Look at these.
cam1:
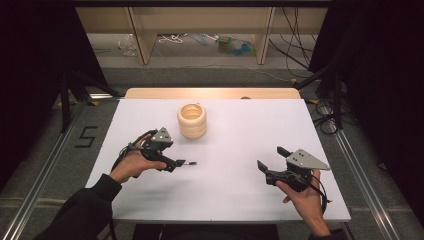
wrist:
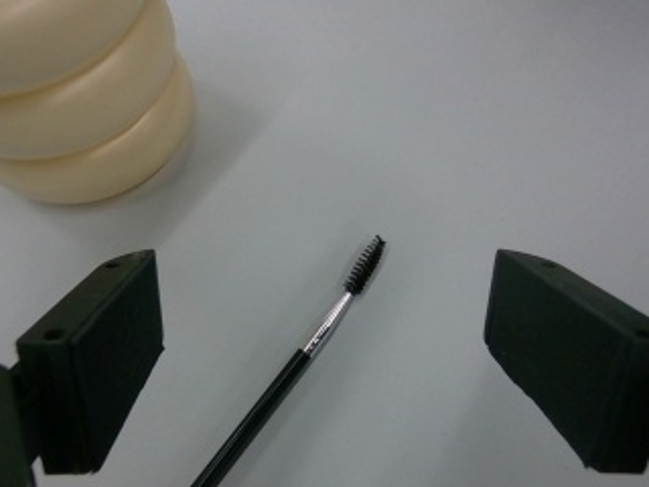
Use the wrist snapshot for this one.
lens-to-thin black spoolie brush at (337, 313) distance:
175 mm.
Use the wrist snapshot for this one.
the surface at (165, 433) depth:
155 mm.
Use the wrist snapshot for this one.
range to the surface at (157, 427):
156 mm.
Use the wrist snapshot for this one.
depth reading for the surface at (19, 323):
170 mm.
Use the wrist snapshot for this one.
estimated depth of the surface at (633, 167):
211 mm.
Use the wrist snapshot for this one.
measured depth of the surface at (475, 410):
162 mm.
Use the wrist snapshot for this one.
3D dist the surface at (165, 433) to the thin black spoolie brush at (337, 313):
78 mm.
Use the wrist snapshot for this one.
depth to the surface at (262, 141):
213 mm.
